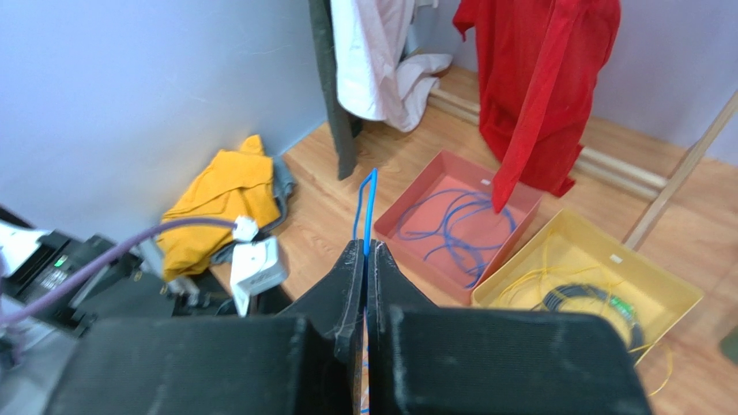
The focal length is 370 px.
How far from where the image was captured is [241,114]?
0.765 metres

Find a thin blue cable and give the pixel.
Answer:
[371, 204]

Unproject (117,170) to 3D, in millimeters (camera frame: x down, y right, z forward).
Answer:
(-64, -437, 654)

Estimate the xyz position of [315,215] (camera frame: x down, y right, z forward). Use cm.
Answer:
(1.7, -9.2, 70.0)

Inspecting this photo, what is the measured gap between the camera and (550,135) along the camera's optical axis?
40.8cm

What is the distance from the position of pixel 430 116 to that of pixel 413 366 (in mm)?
802

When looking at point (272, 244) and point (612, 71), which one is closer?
point (272, 244)

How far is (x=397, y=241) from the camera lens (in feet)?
2.070

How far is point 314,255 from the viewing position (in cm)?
64.8

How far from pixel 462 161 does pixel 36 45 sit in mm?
641

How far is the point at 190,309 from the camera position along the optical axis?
36.4 cm

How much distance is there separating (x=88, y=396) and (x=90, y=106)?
2.307 ft

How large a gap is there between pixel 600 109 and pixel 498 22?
0.272 meters

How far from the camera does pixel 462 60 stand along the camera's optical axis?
33.52 inches

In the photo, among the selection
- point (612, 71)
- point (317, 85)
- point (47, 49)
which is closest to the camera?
point (47, 49)

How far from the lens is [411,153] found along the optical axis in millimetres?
744

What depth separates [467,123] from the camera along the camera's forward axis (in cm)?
76.1

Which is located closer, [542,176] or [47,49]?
[542,176]
